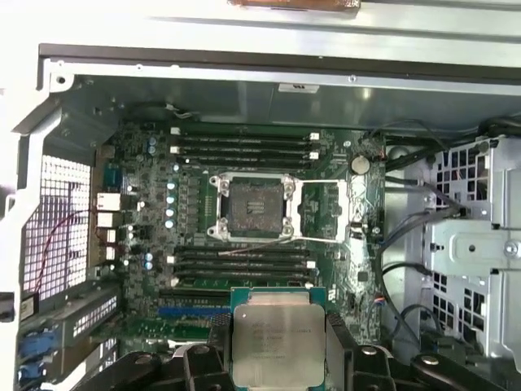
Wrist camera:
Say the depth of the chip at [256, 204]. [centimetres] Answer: Approximately 35.3 centimetres
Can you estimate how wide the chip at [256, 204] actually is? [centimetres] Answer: Approximately 5.7 centimetres
